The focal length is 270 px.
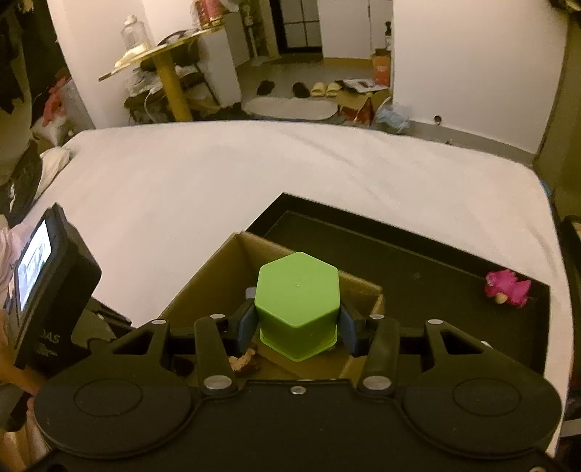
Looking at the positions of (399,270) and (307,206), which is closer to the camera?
(399,270)

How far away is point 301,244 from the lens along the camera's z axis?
1.189ft

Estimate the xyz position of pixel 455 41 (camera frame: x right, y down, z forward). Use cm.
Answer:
(70.3, -90.1, 81.0)

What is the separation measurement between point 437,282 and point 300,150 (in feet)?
1.13

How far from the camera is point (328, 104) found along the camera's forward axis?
4.883 ft

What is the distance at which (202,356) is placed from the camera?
2.61 inches

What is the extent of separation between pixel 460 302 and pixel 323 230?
0.20m

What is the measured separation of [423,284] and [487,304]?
0.09m

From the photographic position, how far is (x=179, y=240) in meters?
0.40

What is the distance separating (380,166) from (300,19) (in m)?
2.83

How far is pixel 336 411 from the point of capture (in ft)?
0.16

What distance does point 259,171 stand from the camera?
48.1cm

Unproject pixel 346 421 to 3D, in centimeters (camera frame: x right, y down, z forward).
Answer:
(0.9, 3.6, 4.4)

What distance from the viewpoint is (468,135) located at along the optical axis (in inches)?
44.81

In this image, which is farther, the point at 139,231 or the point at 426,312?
the point at 139,231

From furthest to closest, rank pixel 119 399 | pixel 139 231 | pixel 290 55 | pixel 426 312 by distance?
pixel 290 55 → pixel 139 231 → pixel 426 312 → pixel 119 399

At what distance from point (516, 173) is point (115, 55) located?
1.96 m

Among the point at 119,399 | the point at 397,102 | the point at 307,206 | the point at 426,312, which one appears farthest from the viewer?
the point at 397,102

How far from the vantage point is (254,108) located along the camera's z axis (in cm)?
162.4

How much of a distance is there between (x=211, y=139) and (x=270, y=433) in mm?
647

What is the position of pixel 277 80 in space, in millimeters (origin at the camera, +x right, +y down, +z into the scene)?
(-185, -1336, 1963)

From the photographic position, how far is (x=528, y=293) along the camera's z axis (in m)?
0.25
